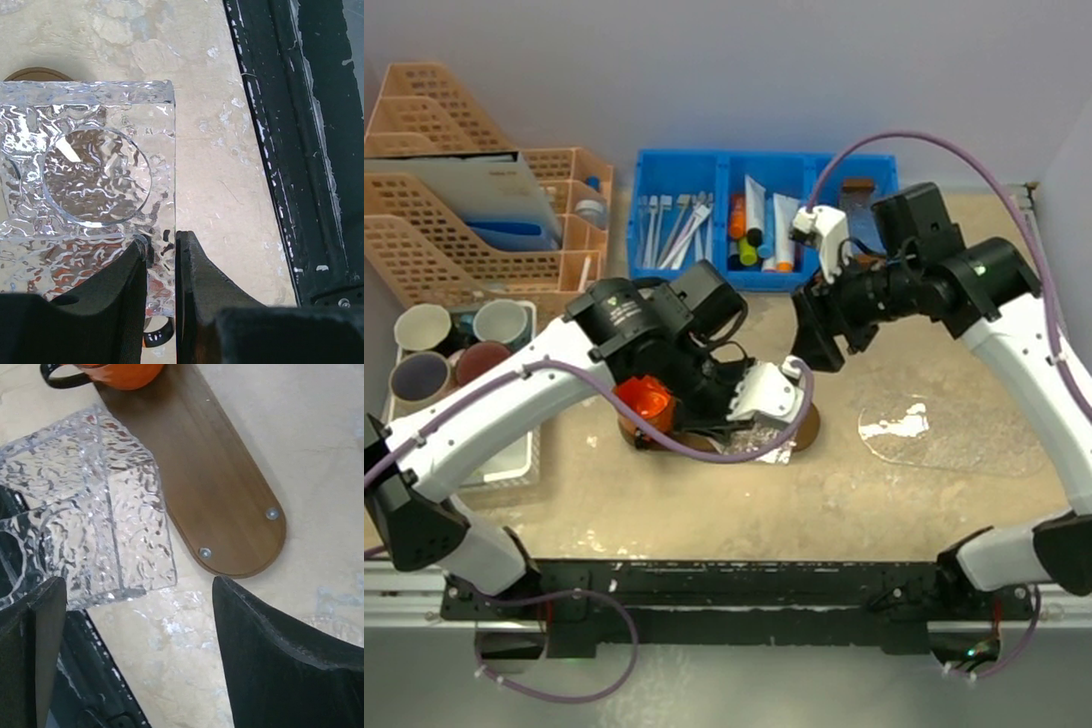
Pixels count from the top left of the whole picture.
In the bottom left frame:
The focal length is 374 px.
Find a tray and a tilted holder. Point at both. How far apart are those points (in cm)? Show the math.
Tray: pixel (218, 495), depth ≈ 37.5 cm
Tilted holder: pixel (72, 521), depth ≈ 18.4 cm
Difference in the image plane ≈ 11.7 cm
Depth difference = 37.5 - 18.4 = 19.1 cm
Straight-line distance = √(difference in the image plane² + depth difference²) = √(11.7² + 19.1²) = 22.4 cm
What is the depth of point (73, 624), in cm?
46.7
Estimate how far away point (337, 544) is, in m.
0.370
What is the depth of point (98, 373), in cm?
32.5
